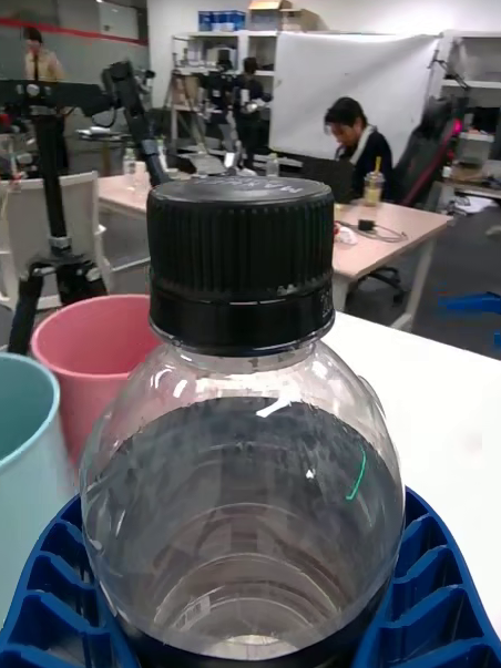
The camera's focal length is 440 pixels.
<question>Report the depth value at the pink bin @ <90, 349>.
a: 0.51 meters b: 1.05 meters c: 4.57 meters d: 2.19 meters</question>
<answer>a</answer>
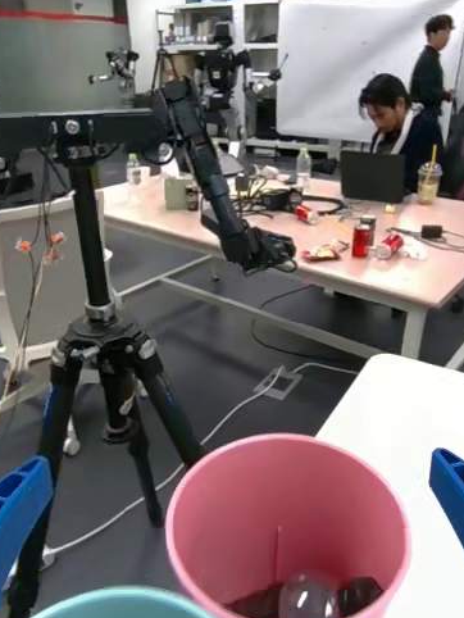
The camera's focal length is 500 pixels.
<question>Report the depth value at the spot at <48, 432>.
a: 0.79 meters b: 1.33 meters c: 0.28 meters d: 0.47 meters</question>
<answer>a</answer>
